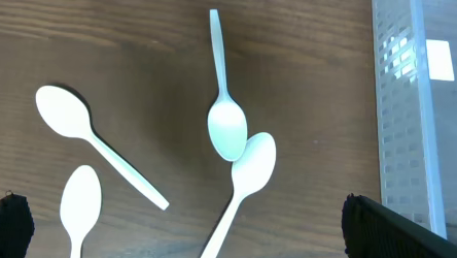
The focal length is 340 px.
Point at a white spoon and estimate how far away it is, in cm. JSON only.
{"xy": [82, 193], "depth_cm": 31.2}
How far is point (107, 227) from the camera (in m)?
0.304
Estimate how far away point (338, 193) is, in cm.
31.0
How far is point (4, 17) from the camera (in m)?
0.374
